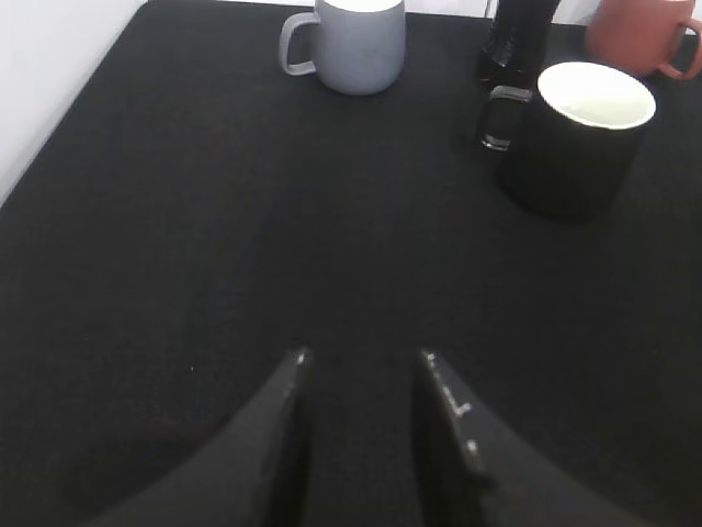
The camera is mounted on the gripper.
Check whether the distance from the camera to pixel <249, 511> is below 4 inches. Yes
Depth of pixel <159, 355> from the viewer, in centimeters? Close to 31.3 centimeters.
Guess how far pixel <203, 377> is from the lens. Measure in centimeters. Somewhere near 30.6 centimeters.
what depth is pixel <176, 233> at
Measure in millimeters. I'd estimate 376 millimeters.
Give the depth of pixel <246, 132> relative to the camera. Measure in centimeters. 45.6 centimeters or so.
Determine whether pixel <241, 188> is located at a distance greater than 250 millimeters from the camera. Yes
